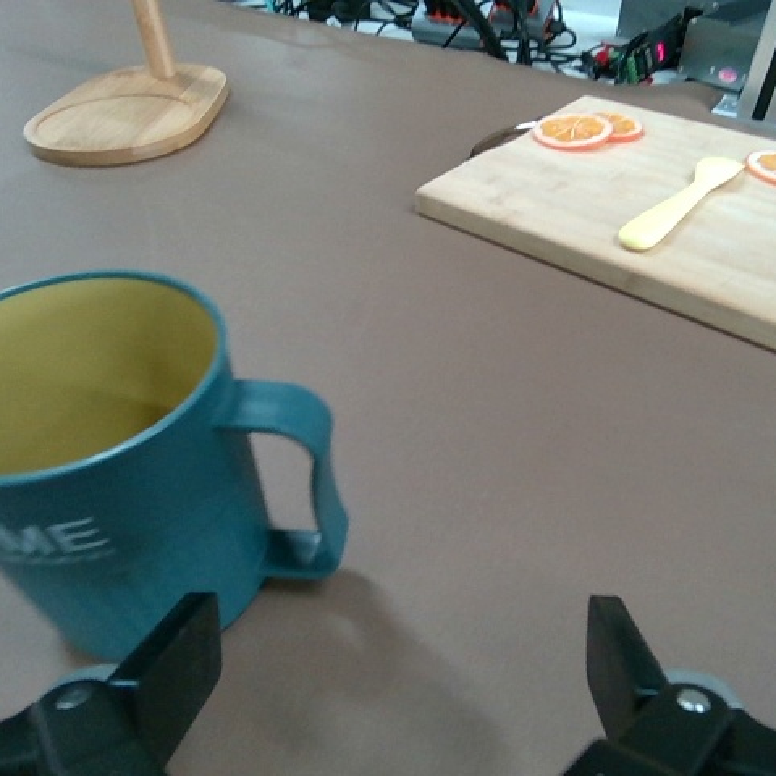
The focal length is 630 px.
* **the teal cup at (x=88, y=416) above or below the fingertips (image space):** above
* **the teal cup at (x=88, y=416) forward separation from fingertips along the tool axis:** 5.3 centimeters
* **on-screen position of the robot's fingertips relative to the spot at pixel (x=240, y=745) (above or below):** above
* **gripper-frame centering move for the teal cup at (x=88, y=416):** left 11.1 centimeters; up 5.0 centimeters
